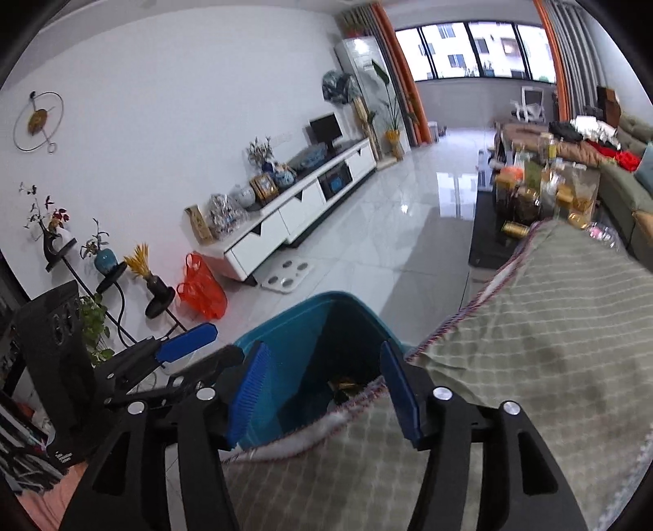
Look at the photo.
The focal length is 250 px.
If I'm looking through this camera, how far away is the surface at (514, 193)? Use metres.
Its depth is about 0.617m.
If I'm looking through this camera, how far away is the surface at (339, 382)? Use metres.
Its depth is about 0.400m.
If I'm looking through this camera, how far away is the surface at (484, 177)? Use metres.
Its depth is about 0.955m.
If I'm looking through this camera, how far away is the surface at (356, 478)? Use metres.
Its depth is about 0.104m.
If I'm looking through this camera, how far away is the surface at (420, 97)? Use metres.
Its depth is about 3.007m.
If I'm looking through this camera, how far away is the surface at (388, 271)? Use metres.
Its depth is about 1.271m.
